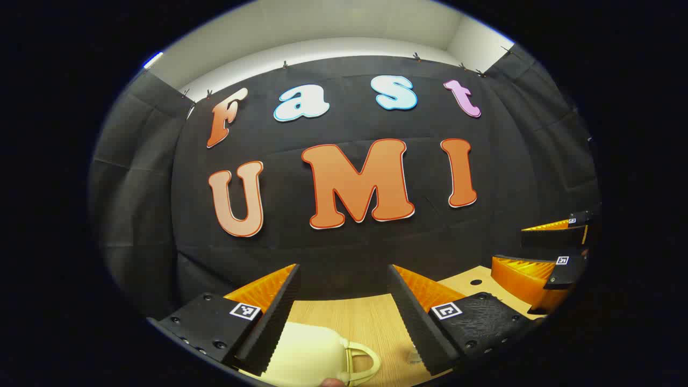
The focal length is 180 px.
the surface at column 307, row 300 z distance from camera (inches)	25.8
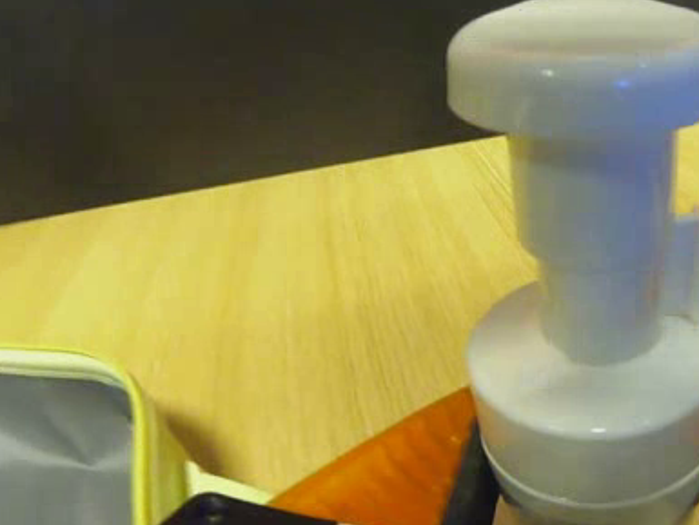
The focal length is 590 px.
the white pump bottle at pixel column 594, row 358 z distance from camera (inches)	3.7
